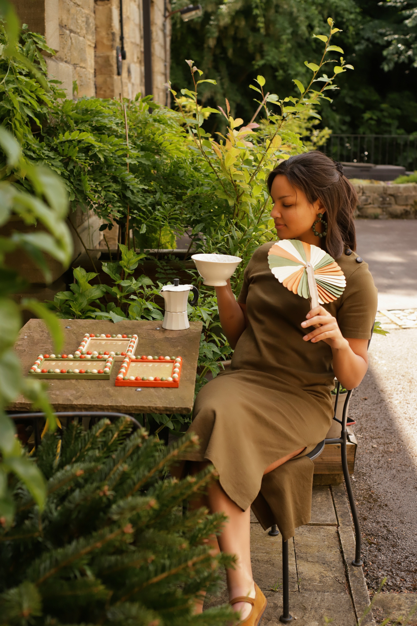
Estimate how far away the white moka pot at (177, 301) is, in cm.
206.6
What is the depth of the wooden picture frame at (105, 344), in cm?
190.5
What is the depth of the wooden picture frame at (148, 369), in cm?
169.9
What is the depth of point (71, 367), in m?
1.708
